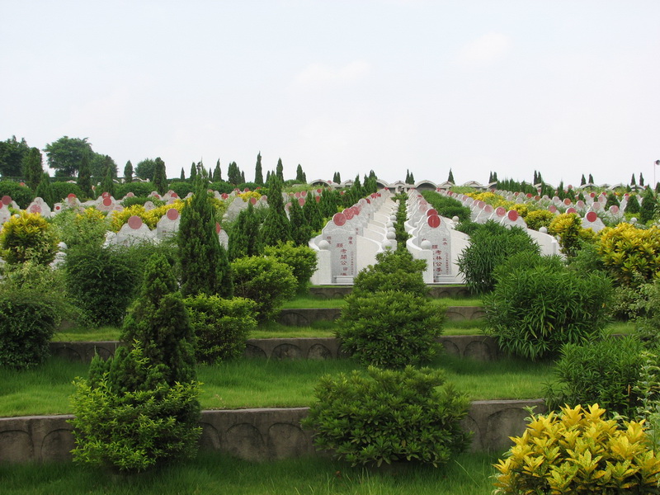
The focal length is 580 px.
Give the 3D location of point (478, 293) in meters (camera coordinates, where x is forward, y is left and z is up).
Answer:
(10.06, -2.58, -0.79)

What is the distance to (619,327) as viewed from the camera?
307 inches

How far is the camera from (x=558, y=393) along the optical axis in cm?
526

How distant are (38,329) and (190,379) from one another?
266cm

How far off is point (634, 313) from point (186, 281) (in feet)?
19.4

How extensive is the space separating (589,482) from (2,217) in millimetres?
20228

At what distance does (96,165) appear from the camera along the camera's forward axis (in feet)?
231

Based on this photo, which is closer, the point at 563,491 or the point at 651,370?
the point at 563,491

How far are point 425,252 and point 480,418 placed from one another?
6664 millimetres

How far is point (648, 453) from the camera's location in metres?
3.04

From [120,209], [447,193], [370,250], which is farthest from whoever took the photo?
[447,193]

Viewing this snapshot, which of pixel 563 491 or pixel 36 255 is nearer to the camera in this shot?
pixel 563 491

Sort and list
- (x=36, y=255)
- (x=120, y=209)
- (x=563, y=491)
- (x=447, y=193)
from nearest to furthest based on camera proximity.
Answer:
(x=563, y=491) → (x=36, y=255) → (x=120, y=209) → (x=447, y=193)

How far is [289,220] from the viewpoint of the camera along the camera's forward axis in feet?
40.9

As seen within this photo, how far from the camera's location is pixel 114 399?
4305 millimetres

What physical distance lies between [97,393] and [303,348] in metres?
2.99

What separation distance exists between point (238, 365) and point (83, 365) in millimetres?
1714

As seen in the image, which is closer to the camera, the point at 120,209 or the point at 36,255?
the point at 36,255

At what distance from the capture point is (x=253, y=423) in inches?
197

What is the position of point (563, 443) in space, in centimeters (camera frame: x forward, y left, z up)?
(321, -129, -108)

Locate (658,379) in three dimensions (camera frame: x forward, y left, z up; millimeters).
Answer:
(4590, -2601, -1048)

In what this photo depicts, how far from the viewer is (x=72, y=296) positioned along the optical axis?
7770 millimetres

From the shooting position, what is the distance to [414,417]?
4.51 meters
